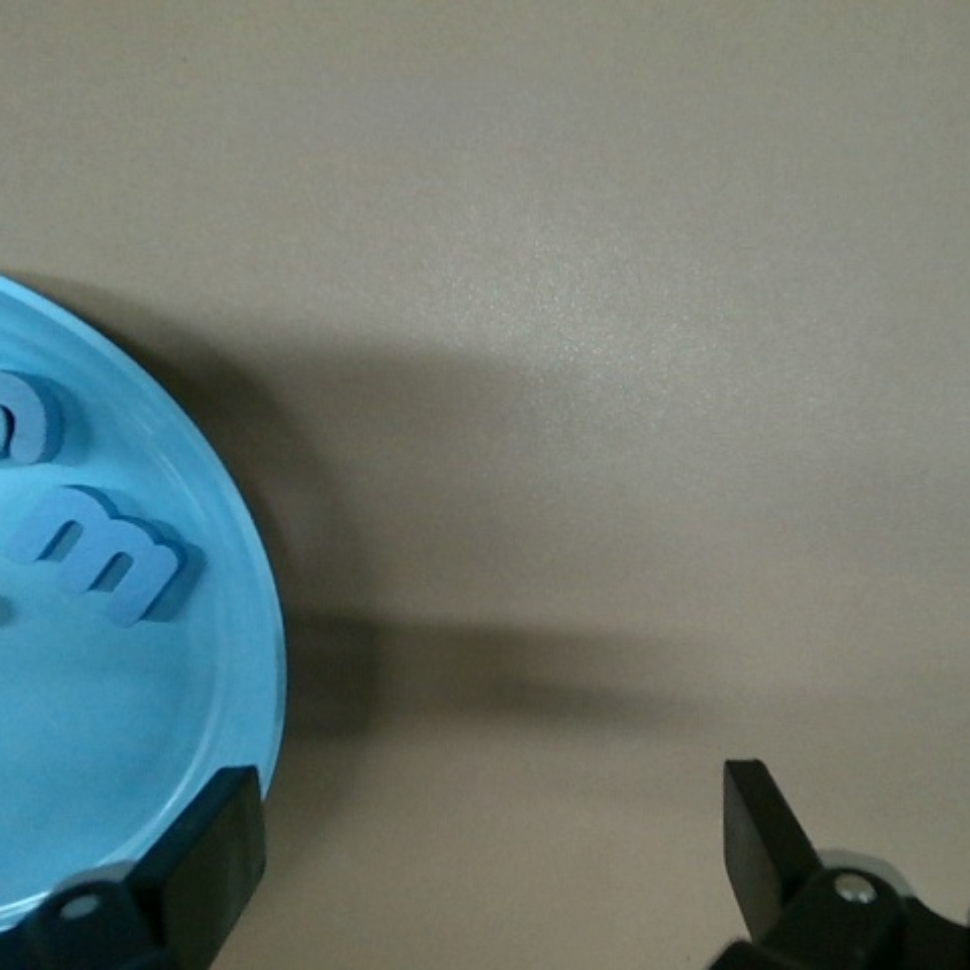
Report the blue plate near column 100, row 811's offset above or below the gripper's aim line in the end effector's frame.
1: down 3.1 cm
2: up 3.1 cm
1
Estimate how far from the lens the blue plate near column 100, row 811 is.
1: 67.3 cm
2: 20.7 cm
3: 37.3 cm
2
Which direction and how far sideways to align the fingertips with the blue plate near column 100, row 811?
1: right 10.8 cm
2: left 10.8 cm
2
